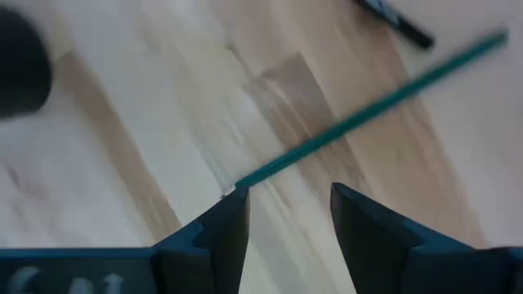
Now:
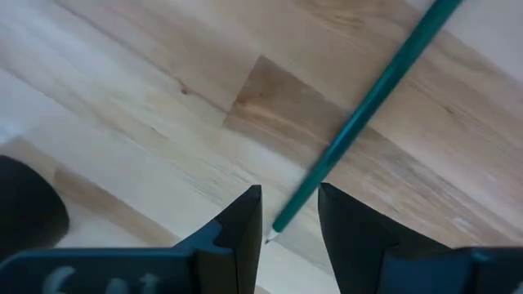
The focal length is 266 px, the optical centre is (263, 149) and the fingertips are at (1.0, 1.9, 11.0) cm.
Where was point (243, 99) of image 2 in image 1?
[269, 74]
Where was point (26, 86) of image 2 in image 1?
out of view
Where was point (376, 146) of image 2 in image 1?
[343, 156]
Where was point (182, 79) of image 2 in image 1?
[233, 38]
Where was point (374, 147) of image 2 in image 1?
[342, 156]
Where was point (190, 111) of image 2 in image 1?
[224, 63]
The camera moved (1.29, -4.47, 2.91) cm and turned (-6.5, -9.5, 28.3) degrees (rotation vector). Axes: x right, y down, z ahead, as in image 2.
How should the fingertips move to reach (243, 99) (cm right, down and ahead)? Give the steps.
Same point in image 1: (269, 74)
Lens distortion: small
With the camera's turn undone = (269, 74) rotated by (6.5, 9.5, -28.3) degrees = (267, 36)
Shift in y = 36 − 99 = -63 px
Pixels from centre = 36 − 149 = -113 px
Depth = (focal length × move down − pixels from centre × move ahead) / shift = (266 × (-4.47) − (-113) × 2.91) / (-63) = (-1189.02 − (-328.83)) / (-63) = -860.19 / (-63) = 13.7 cm
Right of the camera = (x − centre x) × depth / focal length = (243 − 263) × 13.7 / 266 = -1.0 cm
Down from the camera = (y − centre y) × depth / focal length = (99 − 149) × 13.7 / 266 = -2.6 cm
From the fingertips = (right, down, depth) − fingertips = (-1.0, -2.6, 13.7) − (1.0, 1.9, 11.0) = (-2.0, -4.5, 2.7) cm
Between the fingers? no
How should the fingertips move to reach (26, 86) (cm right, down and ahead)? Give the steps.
Same point in image 1: out of view, so can't triangulate
Depth by eye ≈ 17.6 cm
Right of the camera ≈ -16.0 cm
Down from the camera ≈ -4.2 cm
From the fingertips = (right, down, depth) − fingertips = (-16.0, -4.2, 17.6) − (1.0, 1.9, 11.0) = (-17.0, -6.1, 6.6) cm
Between the fingers? no
